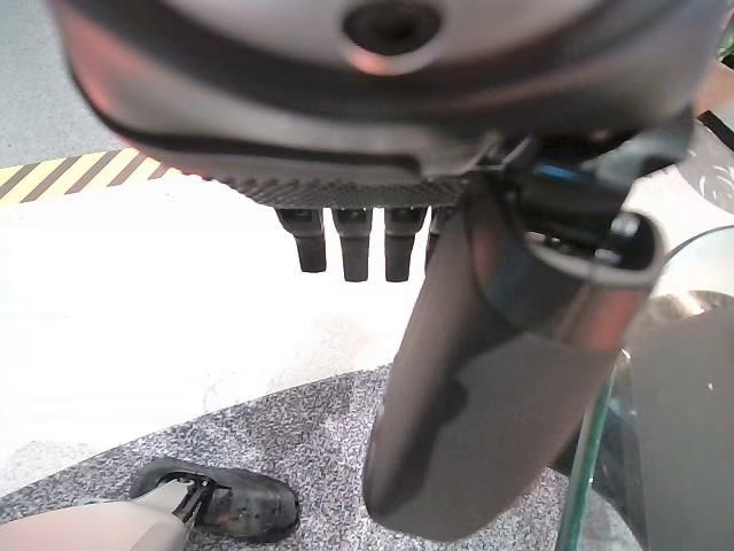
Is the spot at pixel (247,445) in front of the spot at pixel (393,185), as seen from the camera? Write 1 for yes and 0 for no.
0

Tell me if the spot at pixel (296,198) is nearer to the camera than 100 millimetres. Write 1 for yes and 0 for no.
1

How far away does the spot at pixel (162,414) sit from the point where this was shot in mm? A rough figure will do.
459

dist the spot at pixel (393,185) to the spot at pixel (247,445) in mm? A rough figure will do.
487

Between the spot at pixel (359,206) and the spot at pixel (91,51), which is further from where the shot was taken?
spot at pixel (359,206)

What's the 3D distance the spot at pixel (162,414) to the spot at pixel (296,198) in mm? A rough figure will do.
496

